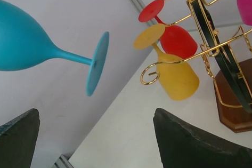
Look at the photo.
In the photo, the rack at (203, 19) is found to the right of the gripper.
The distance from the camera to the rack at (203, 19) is 33.5 cm.
